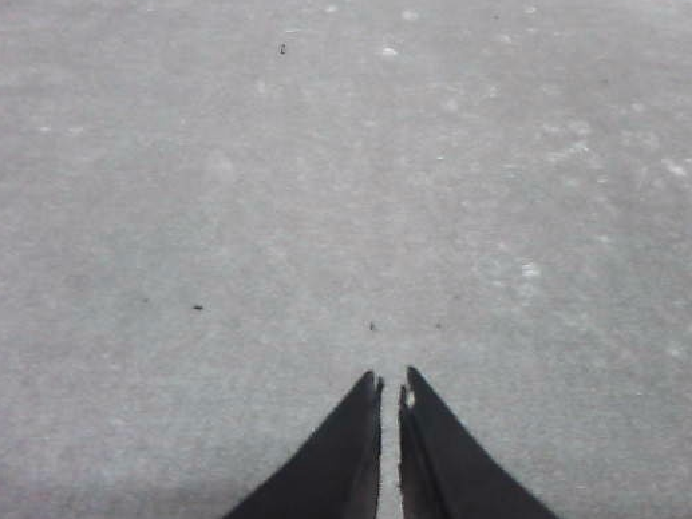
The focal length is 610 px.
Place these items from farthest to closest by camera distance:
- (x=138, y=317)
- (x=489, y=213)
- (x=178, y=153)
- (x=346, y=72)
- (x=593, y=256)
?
(x=346, y=72), (x=178, y=153), (x=489, y=213), (x=593, y=256), (x=138, y=317)

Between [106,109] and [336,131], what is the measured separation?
0.448 feet

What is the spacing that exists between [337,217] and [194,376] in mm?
112

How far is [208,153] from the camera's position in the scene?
0.35 metres

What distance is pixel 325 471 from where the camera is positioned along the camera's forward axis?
0.09 meters

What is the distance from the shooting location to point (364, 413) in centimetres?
10.5

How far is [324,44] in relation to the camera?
1.503ft

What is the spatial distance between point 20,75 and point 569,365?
1.201 feet

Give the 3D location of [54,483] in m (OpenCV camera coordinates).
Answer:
(-0.094, 0.072, 0.206)

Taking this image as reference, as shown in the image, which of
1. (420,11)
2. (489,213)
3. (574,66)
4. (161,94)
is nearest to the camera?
(489,213)

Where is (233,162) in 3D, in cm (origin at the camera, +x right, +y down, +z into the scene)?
(-6.2, -5.4, 34.2)

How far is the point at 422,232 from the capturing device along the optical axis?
0.31m

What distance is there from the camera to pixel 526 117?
39.9cm

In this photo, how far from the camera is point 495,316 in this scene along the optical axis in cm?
26.8

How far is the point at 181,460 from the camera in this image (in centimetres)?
21.3

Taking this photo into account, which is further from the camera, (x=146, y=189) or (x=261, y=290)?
(x=146, y=189)

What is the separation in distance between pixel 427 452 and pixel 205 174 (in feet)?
0.87

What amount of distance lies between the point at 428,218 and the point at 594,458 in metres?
0.14

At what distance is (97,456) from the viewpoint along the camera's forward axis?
21.4cm

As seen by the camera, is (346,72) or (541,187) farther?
(346,72)

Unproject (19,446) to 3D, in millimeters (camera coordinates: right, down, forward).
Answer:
(-109, 63, 215)

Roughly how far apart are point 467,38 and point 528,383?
335 millimetres
